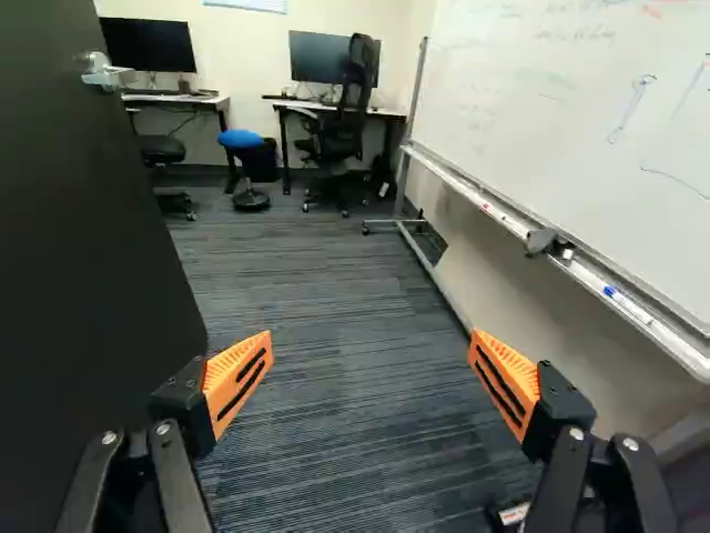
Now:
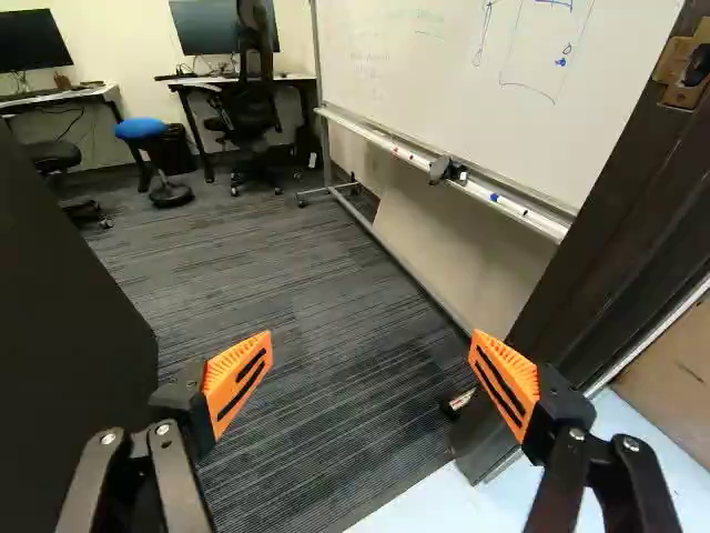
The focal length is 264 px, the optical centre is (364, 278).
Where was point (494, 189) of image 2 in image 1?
[609, 281]
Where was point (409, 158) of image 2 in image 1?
[501, 218]
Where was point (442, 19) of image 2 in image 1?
[575, 86]
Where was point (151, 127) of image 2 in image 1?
[249, 139]
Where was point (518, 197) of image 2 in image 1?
[642, 299]
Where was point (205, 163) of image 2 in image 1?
[286, 177]
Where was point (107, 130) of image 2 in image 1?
[211, 134]
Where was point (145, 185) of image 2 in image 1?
[231, 188]
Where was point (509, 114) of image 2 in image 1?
[648, 205]
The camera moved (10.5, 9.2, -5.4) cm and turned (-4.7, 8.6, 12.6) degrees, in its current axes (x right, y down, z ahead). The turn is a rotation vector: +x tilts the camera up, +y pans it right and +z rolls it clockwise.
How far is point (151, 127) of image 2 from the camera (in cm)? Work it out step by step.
In image 1: (249, 139)
Lens distortion: small
Corrected for the turn = (249, 139) rotated by (4.7, -8.6, -12.6) degrees = (156, 133)
Parallax in y = 133 - 127 = 6 px, too small to triangulate
Estimated depth ~ 180.9 cm
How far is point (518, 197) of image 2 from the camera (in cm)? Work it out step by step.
In image 1: (642, 299)
Lens distortion: too large to triangulate
Estimated depth ~ 72.4 cm
